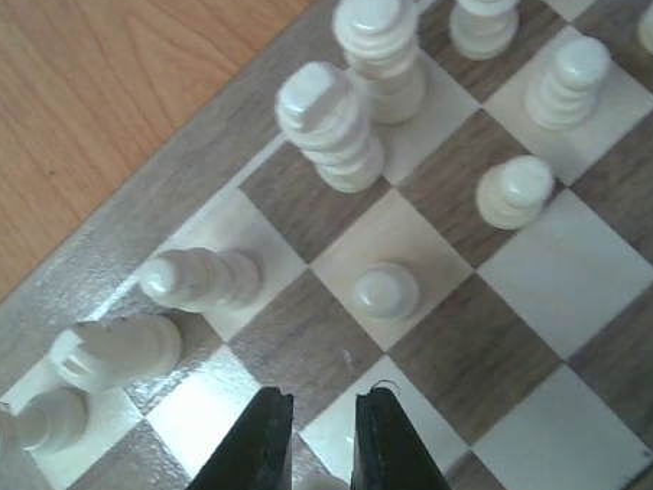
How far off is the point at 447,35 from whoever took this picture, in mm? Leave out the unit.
148
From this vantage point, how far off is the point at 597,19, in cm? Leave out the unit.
14.1
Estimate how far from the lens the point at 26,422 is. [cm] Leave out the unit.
14.1
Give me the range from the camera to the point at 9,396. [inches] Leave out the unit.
6.4
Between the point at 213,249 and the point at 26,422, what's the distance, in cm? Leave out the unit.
6.3
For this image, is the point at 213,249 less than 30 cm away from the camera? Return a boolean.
true
